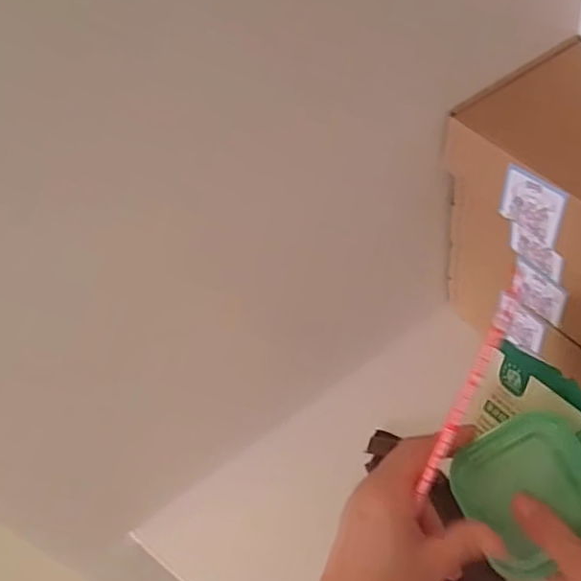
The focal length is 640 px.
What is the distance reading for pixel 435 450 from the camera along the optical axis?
0.375 metres

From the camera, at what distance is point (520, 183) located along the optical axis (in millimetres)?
446

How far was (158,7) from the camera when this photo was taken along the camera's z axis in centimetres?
88.0

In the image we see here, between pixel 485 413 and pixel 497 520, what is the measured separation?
0.275ft

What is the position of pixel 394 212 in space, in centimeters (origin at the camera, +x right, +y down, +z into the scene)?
(18.4, -13.6, 108.5)

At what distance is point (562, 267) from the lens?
1.541 feet

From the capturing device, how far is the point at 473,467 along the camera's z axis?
425mm

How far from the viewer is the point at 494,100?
19.14 inches

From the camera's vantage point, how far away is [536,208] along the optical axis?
443 millimetres

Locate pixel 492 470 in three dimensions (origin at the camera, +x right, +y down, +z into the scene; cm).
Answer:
(13.6, 11.9, 41.7)

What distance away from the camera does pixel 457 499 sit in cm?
42.5

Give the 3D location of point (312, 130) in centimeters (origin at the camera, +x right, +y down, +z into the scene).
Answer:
(4.1, -27.3, 107.3)

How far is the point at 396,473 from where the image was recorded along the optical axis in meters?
0.394
